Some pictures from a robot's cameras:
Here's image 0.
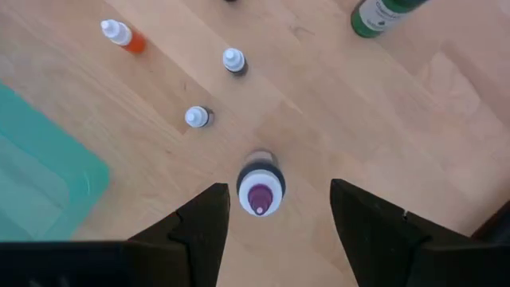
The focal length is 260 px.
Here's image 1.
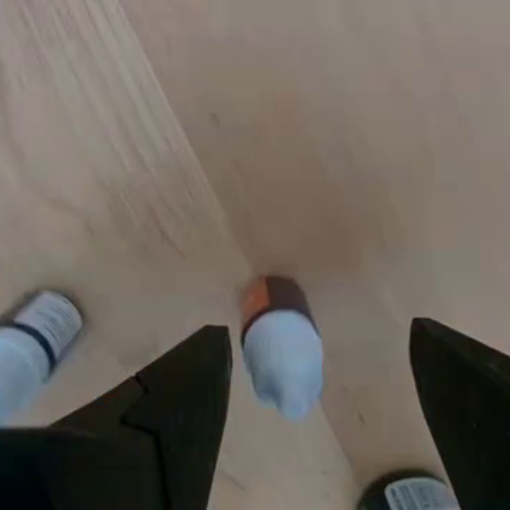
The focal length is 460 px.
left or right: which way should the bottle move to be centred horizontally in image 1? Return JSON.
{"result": "right"}

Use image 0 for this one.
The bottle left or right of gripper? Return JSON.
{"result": "left"}

